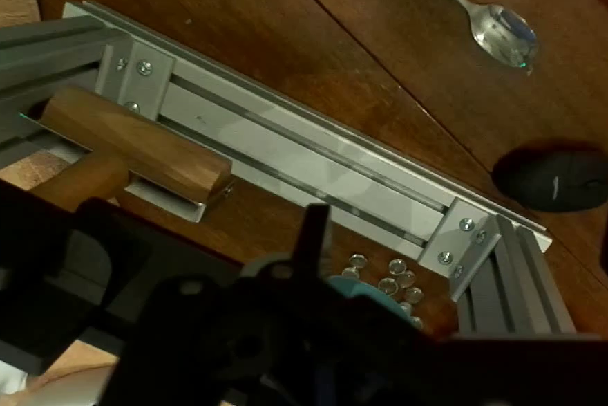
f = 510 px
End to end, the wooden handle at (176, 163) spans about 12 centimeters.
